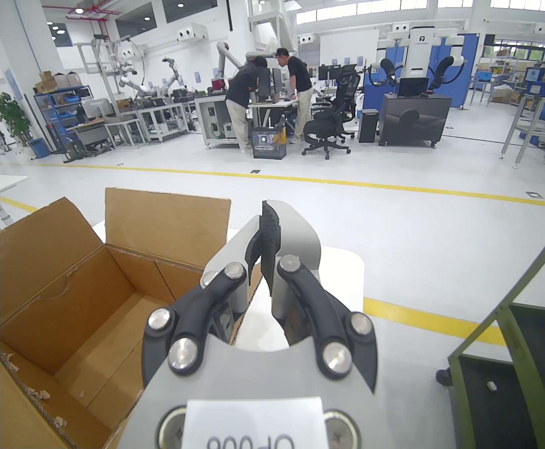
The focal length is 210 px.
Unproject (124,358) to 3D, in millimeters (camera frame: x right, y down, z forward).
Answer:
(-267, 270, 378)

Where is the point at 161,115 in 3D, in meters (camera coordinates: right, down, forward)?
(-2.343, -2.350, 4.585)

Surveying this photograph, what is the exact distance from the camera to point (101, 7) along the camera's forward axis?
197.60 inches

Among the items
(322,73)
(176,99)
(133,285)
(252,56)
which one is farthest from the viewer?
(176,99)

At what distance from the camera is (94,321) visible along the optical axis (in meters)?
0.422

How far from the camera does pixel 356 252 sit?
4.349ft

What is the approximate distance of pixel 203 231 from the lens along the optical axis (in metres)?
0.326

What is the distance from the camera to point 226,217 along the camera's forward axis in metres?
0.312

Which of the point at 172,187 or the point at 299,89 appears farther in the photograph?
the point at 299,89

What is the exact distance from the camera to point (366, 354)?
6.2cm

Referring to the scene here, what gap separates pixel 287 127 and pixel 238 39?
13.129 feet

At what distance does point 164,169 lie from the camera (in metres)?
3.059

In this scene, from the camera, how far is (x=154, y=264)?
372mm

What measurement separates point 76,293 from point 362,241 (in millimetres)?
1464

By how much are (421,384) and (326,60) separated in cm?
653.0

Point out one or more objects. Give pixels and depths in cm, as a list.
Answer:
- box (84,272): 39.6 cm

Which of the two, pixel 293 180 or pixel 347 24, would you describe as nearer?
pixel 293 180

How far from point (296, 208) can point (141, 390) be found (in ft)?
5.339
